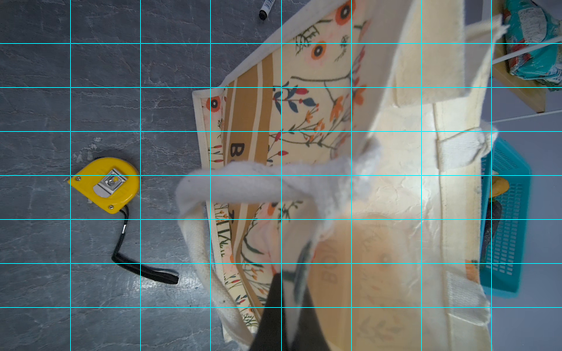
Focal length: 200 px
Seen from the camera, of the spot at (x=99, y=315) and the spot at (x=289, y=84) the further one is the spot at (x=99, y=315).
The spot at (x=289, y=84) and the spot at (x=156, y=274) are 29.4 cm apart.
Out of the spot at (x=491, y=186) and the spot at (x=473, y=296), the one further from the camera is the spot at (x=491, y=186).
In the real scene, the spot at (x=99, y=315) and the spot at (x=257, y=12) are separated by 47.8 cm, point to point.
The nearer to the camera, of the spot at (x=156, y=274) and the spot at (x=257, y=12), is the spot at (x=156, y=274).
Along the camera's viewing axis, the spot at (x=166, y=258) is 28.2 cm out.
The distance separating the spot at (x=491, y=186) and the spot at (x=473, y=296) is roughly 55.8 cm.
